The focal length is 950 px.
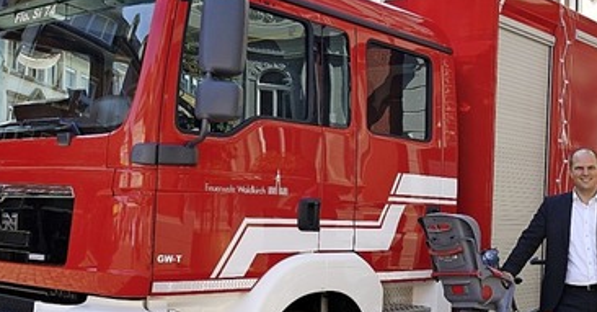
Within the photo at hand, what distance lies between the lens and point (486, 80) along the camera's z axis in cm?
667

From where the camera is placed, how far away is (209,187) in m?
4.95

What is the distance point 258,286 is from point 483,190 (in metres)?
2.24

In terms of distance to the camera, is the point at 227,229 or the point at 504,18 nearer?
the point at 227,229

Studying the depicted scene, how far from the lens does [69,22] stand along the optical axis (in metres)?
5.25

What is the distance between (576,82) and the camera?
25.2 ft

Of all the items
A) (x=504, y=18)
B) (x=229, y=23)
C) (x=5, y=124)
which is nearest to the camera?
(x=229, y=23)

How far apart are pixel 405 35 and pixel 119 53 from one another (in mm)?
2117

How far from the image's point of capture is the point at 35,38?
5.44 metres

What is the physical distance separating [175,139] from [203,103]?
0.27m

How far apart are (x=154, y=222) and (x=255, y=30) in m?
1.24

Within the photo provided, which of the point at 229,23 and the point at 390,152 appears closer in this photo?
the point at 229,23

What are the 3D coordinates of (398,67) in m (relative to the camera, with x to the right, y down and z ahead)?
(0.66, -0.58, 6.25)

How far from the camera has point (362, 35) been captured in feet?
19.6

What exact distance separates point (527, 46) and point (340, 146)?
7.04 ft

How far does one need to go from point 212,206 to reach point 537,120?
325cm

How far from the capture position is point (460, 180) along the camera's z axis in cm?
678

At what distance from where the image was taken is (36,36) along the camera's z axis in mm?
5432

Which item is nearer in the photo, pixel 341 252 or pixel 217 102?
pixel 217 102

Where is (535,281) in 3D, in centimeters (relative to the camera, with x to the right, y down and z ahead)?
(190, 101, 751)

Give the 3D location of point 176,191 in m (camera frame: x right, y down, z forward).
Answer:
(-0.60, 0.18, 4.81)

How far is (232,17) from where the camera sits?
465 cm

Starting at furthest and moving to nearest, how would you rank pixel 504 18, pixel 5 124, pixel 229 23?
pixel 504 18
pixel 5 124
pixel 229 23
